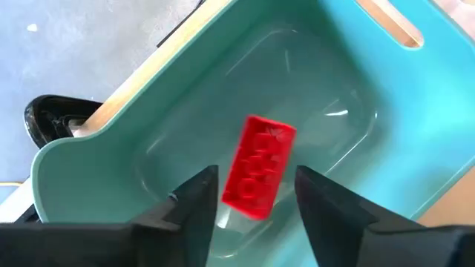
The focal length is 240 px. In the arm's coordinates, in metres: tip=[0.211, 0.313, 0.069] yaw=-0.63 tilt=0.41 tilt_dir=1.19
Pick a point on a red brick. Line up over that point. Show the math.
Red brick: at (258, 167)
Going straight down, the gripper lands at: (262, 171)
Error right in the image ~ -0.002 m
Error up in the image ~ 0.002 m
Image right, in the arm's axes = (cos(yaw), sin(yaw)) = (cos(-0.63), sin(-0.63)) = (0.808, -0.589)
Image up, in the arm's axes = (-sin(yaw), cos(yaw)) = (0.589, 0.808)
Move = error right * image right + error up * image up = -0.002 * (0.808, -0.589) + 0.002 * (0.589, 0.808) = (0.000, 0.003) m
Target = tip + move = (0.211, 0.313) + (0.000, 0.003) = (0.211, 0.316) m
Length of the move = sqrt(0.000**2 + 0.003**2) = 0.003 m
Lined up before the move (within 0.02 m)? 0.003 < 0.02, so yes
